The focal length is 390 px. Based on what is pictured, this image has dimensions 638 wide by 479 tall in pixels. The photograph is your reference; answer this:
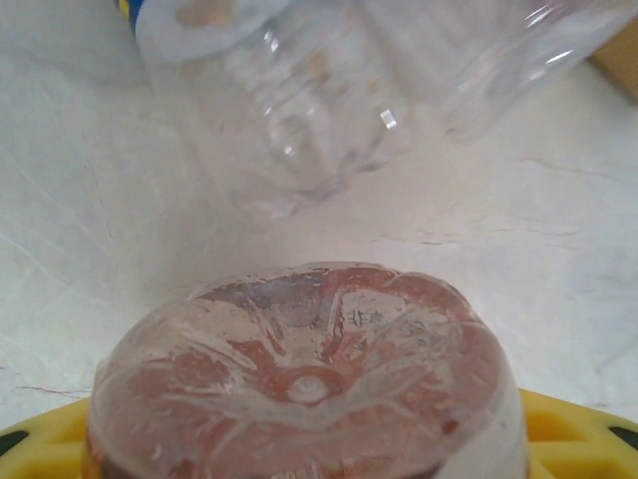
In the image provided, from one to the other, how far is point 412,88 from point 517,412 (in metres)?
0.085

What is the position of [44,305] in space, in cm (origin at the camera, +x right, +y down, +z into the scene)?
(-8.9, 2.2, 12.8)

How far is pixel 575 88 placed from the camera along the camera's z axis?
0.182 m

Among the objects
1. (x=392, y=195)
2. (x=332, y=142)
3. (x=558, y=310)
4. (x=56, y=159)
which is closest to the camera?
(x=332, y=142)

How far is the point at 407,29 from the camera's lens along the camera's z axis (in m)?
0.106

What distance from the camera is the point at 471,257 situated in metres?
0.170

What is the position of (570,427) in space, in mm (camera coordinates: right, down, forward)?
(42, 30, 63)

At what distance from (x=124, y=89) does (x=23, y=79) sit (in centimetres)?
3.0

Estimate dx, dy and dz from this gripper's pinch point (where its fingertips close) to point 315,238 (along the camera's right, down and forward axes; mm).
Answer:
(0, -36, 59)

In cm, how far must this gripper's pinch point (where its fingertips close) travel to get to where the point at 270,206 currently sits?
4.8

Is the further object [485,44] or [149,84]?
[149,84]

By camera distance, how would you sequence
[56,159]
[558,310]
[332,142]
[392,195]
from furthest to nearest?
[558,310] > [392,195] > [56,159] > [332,142]

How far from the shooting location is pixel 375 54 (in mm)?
99

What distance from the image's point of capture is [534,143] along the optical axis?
177 millimetres

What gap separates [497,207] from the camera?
0.173m

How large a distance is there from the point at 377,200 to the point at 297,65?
8.1 centimetres

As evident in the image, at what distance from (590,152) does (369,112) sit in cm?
15.1

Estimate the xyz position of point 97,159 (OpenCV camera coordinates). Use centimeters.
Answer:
(-7.3, -2.8, 13.2)

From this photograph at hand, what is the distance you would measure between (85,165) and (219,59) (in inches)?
2.90

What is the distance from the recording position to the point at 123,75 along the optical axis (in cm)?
13.3

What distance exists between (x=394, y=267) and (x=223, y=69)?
0.104m

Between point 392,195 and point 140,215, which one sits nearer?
point 140,215

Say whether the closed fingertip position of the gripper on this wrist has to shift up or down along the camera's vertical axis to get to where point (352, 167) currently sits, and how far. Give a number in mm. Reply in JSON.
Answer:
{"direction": "up", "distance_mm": 54}

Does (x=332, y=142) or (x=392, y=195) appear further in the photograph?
(x=392, y=195)

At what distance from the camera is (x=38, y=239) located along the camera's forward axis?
128 mm

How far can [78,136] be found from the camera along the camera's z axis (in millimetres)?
130

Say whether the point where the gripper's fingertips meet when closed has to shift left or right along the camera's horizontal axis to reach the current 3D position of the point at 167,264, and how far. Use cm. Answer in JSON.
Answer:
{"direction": "left", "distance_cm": 5.2}
